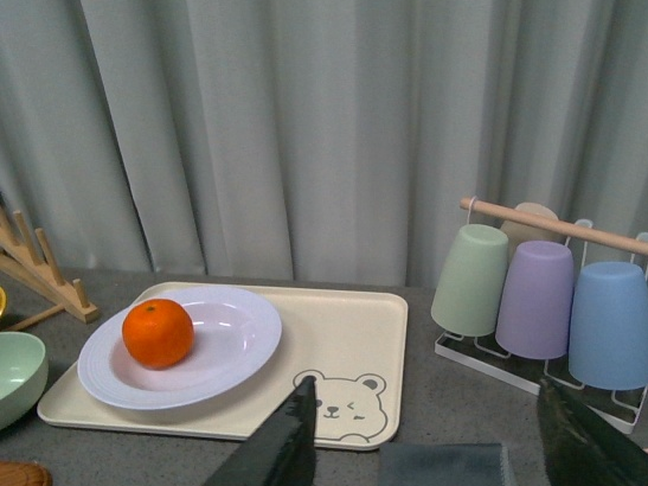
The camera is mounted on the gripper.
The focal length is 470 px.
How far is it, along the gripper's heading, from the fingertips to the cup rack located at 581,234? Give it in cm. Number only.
36.6
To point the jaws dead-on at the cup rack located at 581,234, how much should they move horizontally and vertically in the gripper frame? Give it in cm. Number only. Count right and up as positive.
[19.6, -12.8]
